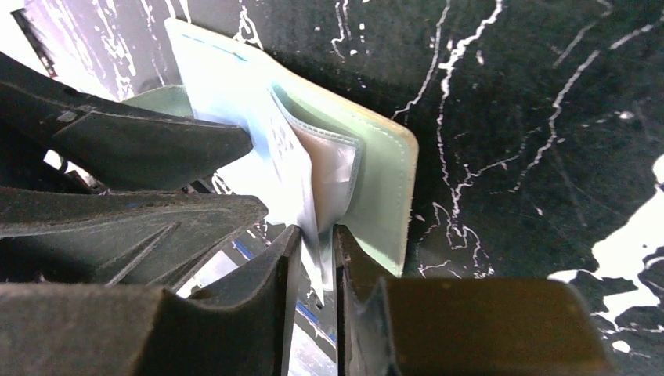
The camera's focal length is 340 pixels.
The card holder @ (384, 187) is positioned to the gripper's right.
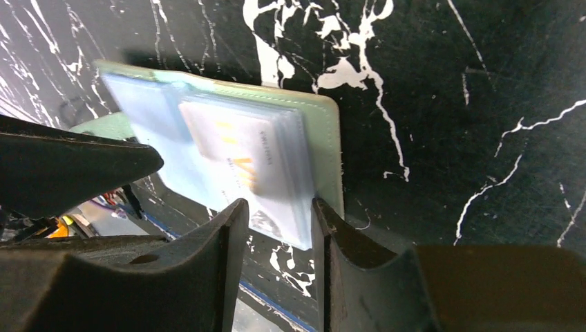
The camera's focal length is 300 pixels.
The sleeved credit card @ (242, 159) is positioned to the gripper's left.
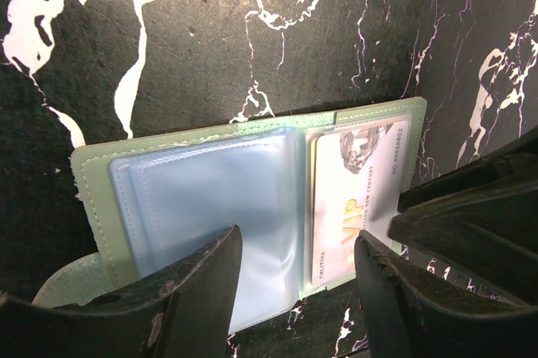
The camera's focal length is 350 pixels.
The open card holder @ (208, 191) is positioned to the gripper's left.
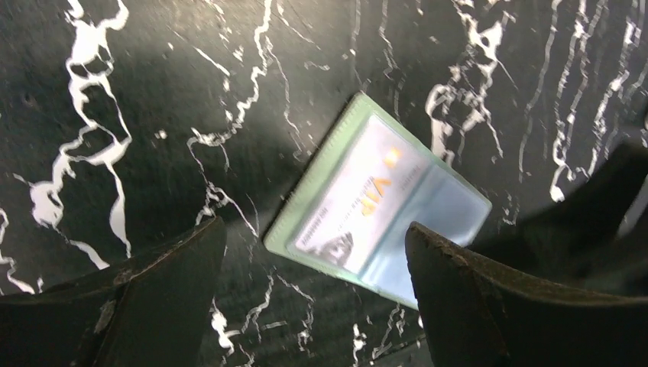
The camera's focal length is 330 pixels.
The vip card is positioned to the gripper's right.
